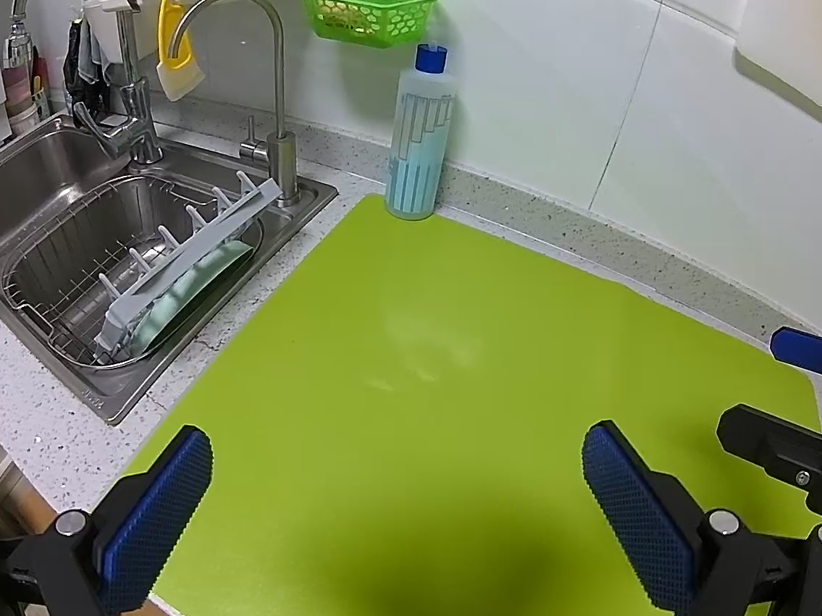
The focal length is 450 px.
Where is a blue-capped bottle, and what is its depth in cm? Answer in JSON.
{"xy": [424, 111], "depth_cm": 43.9}
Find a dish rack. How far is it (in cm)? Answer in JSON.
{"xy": [53, 284], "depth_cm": 50.6}
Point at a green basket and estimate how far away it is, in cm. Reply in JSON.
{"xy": [347, 6], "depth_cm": 35.3}
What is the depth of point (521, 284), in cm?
48.3
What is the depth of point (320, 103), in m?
0.56
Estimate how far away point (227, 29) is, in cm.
53.2
